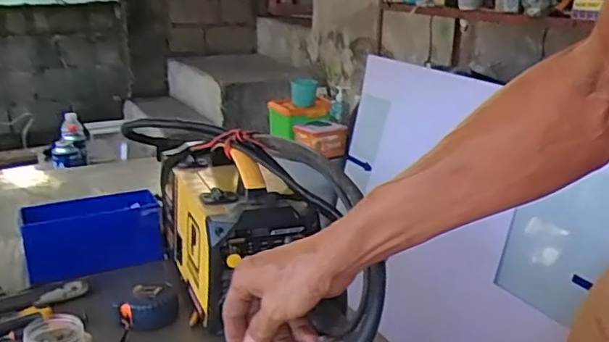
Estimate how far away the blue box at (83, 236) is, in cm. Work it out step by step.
Opposite edges: (23, 247), (160, 225)
True size: about 22.3 cm
Size in pixels = sqrt((160 - 23)^2 + (247 - 225)^2) = 139 px
Focal length: about 580 px
Depth = focal length * true size / size in pixels = 580 * 22.3 / 139 = 93.1 cm
